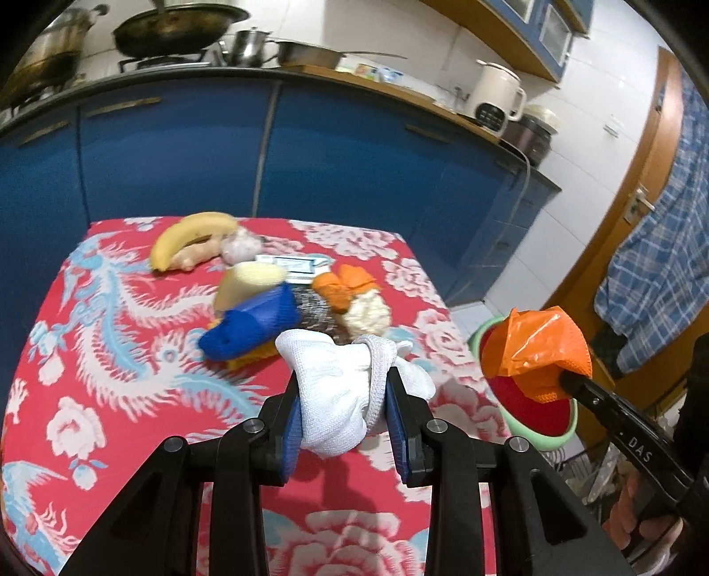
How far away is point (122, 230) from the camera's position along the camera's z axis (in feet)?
1.02

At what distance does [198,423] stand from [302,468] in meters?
0.09

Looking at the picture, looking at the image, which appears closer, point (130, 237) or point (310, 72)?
point (130, 237)

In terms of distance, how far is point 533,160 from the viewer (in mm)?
916

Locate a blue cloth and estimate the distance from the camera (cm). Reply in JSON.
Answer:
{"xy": [252, 328], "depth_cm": 19.0}

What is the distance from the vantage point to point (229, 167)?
44.5cm

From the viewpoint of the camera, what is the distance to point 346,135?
1.619 ft

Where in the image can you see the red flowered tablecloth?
(111, 353)

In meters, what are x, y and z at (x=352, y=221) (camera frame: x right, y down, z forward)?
(0.011, -0.207, 0.676)

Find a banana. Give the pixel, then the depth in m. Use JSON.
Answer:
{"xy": [186, 234], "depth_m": 0.305}

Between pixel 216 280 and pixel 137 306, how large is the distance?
0.10 metres

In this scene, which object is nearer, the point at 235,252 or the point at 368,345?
the point at 368,345

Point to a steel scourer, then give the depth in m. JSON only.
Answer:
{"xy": [315, 305], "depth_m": 0.235}

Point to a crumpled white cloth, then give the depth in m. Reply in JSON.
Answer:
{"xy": [336, 389], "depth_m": 0.099}

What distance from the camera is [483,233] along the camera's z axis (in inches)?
37.65

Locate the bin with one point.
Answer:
(531, 412)

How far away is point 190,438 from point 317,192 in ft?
1.77

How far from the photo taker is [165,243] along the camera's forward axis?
0.27 m

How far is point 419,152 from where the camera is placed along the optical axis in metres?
0.59

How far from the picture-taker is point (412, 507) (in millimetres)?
174

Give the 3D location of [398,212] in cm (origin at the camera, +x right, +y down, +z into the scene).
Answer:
(13.5, -24.8, 71.0)

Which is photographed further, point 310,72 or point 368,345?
point 310,72

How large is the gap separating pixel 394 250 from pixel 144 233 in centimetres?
41.2
